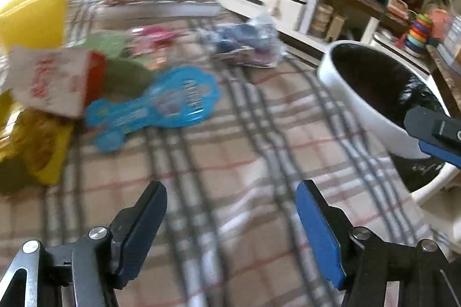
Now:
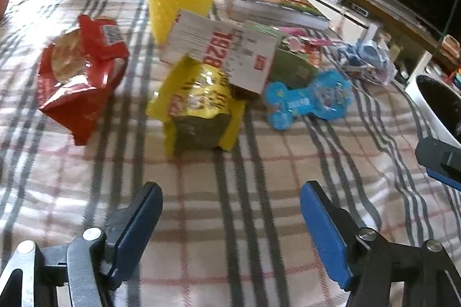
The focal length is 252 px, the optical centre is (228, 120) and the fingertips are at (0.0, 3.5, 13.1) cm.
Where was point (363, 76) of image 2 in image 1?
[240, 62]
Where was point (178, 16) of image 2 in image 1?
[11, 52]
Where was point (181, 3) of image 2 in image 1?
[21, 34]
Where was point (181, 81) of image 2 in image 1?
out of view
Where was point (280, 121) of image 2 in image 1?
[107, 143]
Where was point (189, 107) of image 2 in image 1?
out of view
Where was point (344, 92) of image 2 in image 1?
[201, 90]
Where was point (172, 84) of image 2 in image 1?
out of view
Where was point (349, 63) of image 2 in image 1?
[219, 51]
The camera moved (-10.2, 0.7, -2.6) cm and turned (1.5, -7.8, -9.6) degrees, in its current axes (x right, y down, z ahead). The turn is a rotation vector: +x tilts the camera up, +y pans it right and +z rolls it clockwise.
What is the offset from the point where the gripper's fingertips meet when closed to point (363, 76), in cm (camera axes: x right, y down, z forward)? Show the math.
Match in image 1: (240, 62)
Lens distortion: too large to triangulate
Depth by eye ≈ 25.2 cm
Right of the camera ≈ 15.3 cm
Down from the camera ≈ -5.0 cm
Offset = (right, down, depth) - fingertips = (15.3, -5.0, 25.2) - (0.0, 3.5, 13.1) = (15.3, -8.5, 12.1) cm
Between the fingers? no
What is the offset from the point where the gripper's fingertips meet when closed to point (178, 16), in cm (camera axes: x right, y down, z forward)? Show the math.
Match in image 1: (11, 52)
Lens distortion: too large to triangulate
Depth by eye ≈ 18.6 cm
Right of the camera ≈ -4.0 cm
Down from the camera ≈ -8.4 cm
Offset = (right, down, depth) - fingertips = (-4.0, -8.4, 18.6) - (0.0, 3.5, 13.1) = (-4.0, -11.9, 5.5) cm
Between the fingers? no
